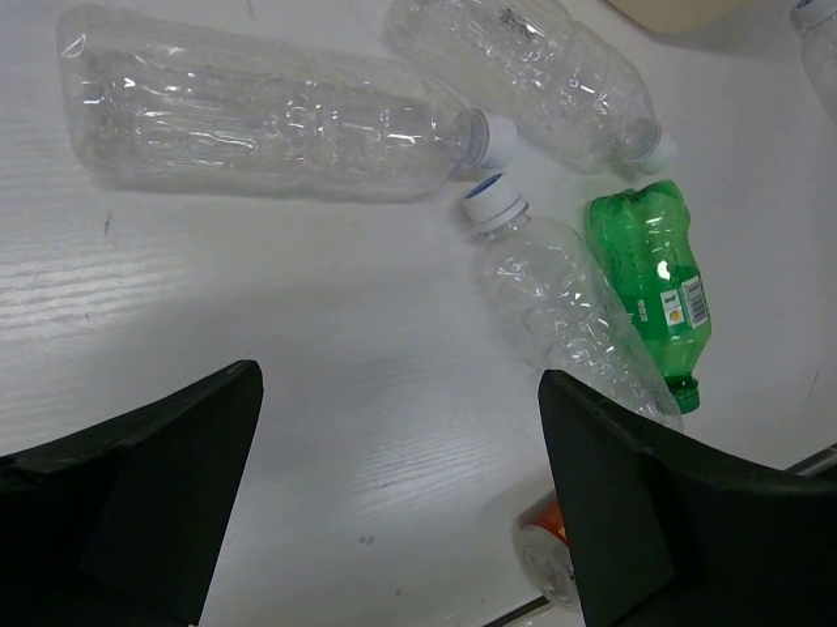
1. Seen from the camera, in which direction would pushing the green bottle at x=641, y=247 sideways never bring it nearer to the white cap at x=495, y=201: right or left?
right
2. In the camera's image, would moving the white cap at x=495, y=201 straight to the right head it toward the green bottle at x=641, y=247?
yes
